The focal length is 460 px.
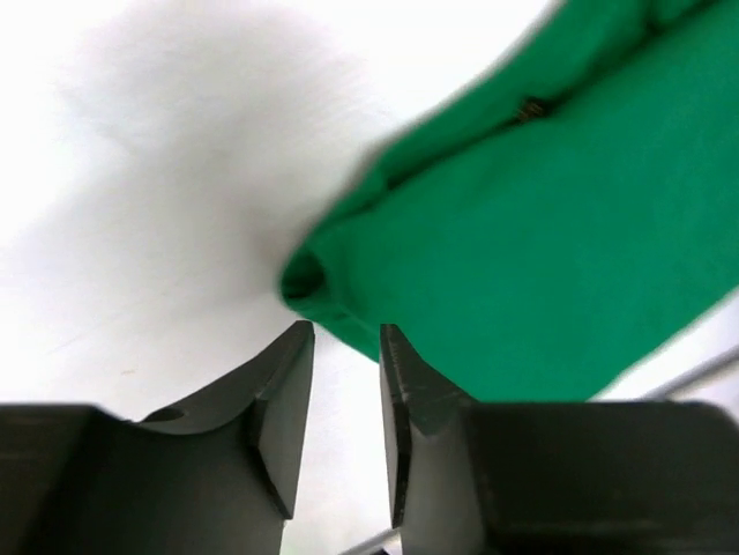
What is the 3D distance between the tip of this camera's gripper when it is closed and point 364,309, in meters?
0.058

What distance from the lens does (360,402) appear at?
0.278 meters

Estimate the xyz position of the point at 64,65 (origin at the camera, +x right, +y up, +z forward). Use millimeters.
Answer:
(-90, 66, 136)

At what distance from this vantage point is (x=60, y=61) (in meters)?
0.136

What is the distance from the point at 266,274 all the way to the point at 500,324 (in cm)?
12.5

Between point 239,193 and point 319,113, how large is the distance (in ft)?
0.142

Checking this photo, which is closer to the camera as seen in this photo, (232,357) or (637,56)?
(637,56)

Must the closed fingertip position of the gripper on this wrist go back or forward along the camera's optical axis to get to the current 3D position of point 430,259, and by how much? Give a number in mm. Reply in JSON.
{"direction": "forward", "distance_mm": 55}

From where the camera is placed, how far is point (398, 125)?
0.179 meters

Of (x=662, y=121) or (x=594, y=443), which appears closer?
(x=594, y=443)

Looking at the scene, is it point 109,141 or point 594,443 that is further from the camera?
point 109,141

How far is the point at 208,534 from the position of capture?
0.064 meters

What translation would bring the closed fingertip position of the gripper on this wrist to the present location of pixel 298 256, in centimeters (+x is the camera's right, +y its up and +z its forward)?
(-2.2, 2.8, 4.8)

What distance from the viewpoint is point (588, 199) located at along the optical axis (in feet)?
0.696

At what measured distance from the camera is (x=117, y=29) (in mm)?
135

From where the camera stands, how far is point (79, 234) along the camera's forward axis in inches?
6.61

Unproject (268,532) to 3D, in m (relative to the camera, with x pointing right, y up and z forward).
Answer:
(-0.018, -0.049, 0.089)

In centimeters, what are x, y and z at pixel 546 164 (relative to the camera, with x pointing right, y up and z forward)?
(8.0, 5.0, 19.4)

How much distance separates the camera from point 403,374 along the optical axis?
0.097 metres

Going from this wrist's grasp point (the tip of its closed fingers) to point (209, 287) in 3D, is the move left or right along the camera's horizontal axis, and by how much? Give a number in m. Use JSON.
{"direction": "left", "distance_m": 0.061}

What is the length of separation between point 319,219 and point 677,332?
0.248 m

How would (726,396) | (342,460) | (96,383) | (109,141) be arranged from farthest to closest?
(726,396) → (342,460) → (96,383) → (109,141)

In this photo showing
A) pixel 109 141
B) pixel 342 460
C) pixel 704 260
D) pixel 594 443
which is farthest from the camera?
pixel 342 460

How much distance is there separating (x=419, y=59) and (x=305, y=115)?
0.047 metres

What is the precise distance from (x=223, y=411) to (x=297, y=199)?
121 mm

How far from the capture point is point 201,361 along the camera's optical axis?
0.729 feet

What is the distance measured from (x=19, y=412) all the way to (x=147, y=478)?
1.7cm
